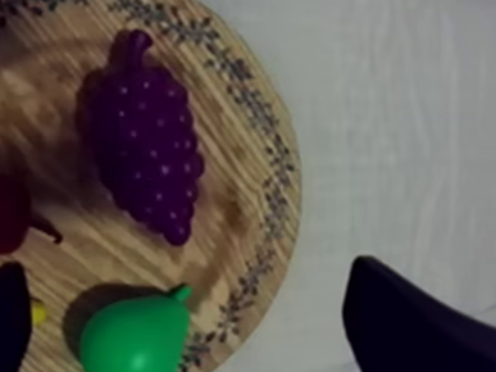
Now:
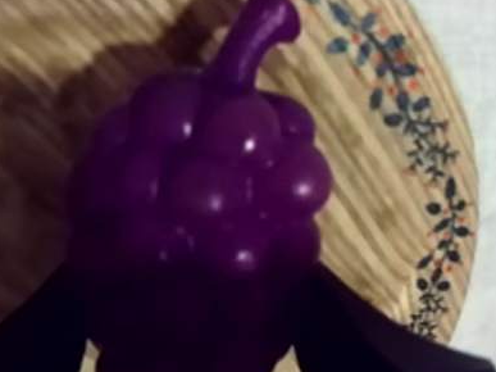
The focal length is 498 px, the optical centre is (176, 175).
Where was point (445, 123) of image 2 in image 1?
[270, 104]
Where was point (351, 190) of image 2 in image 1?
[219, 136]
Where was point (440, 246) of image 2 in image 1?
[276, 174]
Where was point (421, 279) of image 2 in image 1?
[266, 193]
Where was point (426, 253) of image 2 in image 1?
[267, 177]
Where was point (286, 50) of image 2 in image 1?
[185, 64]
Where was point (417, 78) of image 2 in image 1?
[252, 81]
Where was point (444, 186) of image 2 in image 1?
[273, 138]
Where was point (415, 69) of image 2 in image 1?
[250, 76]
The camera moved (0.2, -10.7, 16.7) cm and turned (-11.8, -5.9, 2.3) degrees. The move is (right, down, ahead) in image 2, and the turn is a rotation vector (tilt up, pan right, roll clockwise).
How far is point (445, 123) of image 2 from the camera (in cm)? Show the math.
Match in image 1: (270, 104)
Lens distortion: too large to triangulate
Depth ~ 16.3 cm
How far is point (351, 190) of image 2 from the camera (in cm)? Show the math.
Match in image 1: (219, 136)
Lens distortion: too large to triangulate
Depth ~ 17.0 cm
